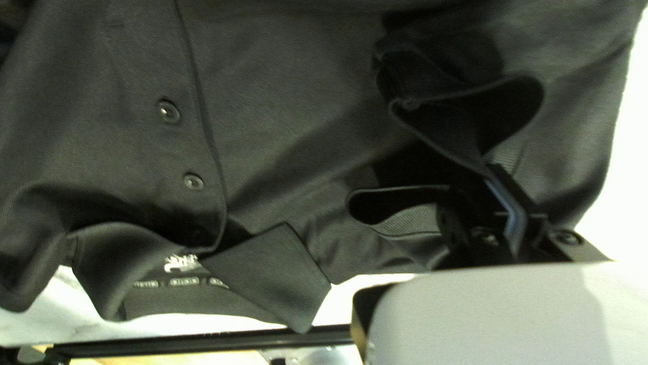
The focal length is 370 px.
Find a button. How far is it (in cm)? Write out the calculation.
Position in the image: (169, 114)
Edge pixels: (162, 100), (174, 123)
Apparent size = √((174 - 162)² + (123 - 100)²) = 26 px
Actual size ≈ 1.2 cm
Depth = focal length · actual size / apparent size = 370 · 1.2 / 26 = 17.1 cm
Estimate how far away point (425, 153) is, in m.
0.18
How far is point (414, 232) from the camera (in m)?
0.19
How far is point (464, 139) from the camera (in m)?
0.15
